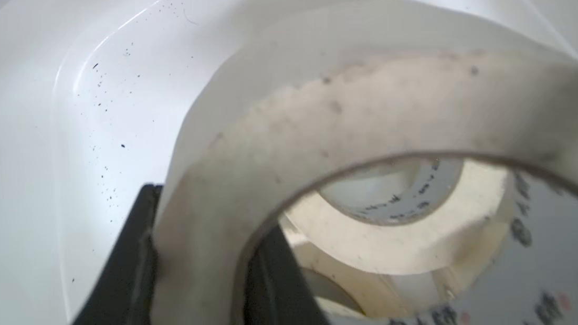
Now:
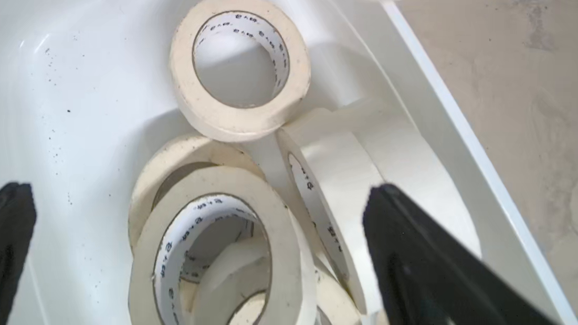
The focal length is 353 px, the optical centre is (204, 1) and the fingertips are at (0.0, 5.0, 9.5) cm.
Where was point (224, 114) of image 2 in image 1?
[344, 232]
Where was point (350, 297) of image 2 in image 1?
out of view
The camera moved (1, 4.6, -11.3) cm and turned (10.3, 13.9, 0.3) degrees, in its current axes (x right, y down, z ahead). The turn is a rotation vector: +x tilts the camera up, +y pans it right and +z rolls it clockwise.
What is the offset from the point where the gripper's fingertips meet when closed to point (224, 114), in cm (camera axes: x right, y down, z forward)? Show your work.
Match in image 1: (344, 232)
Lens distortion: small
Without the rotation = (344, 232) rotated by (-10.3, -13.9, -0.3) degrees = (266, 314)
Disparity in y = 314 - 114 = 200 px
Pixels from centre = 314 - 1 = 313 px
Depth = (focal length * move down - pixels from centre * move ahead) / disparity = (353 * 4.6 - 313 * (-11.3)) / 200 = (1623.8 - (-3536.9)) / 200 = 5160.7 / 200 = 25.8 cm
Right of the camera: about 1.5 cm
Down from the camera: about 7.7 cm
Offset = (right, down, depth) - fingertips = (1.5, 7.7, 25.8) - (0.0, 5.0, 9.5) = (1.5, 2.7, 16.3) cm
Would the fingertips close on that exact spot? no
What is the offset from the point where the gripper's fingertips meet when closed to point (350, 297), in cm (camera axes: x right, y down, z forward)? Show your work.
Match in image 1: out of view, so can't triangulate
Depth: about 22.9 cm
Right of the camera: about 9.5 cm
Down from the camera: about 18.0 cm
Offset = (right, down, depth) - fingertips = (9.5, 18.0, 22.9) - (0.0, 5.0, 9.5) = (9.5, 13.0, 13.4) cm
Would the fingertips close on that exact spot? no
